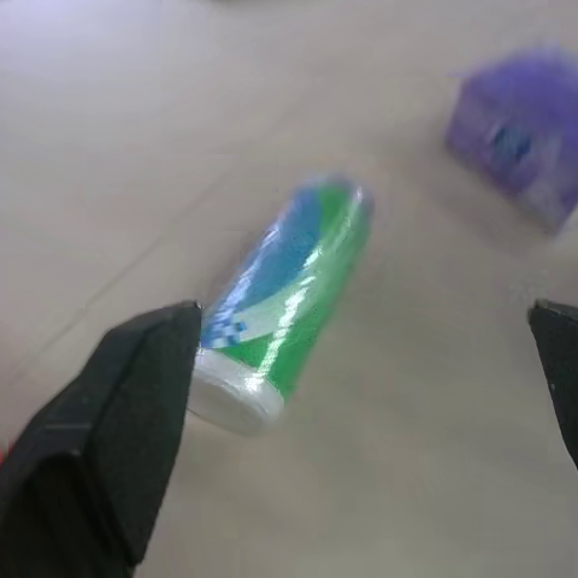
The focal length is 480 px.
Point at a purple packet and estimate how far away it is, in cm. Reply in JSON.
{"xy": [546, 128], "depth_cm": 27.4}
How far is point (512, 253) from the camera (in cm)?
27.2
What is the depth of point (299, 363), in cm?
20.9
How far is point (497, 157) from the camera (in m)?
0.304
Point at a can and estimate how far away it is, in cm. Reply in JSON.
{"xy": [288, 300], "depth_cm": 21.2}
